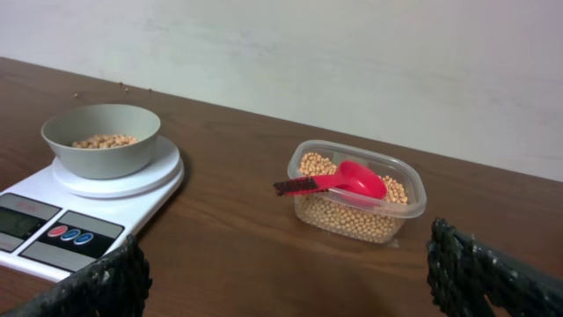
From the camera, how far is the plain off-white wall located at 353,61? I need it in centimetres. 54.1 cm
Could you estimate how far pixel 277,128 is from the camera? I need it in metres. 0.589 m
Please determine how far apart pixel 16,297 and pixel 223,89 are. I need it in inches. 18.9 in
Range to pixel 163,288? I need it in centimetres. 25.8 cm
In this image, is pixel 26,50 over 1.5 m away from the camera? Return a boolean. false
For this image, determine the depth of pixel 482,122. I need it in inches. 21.3 in
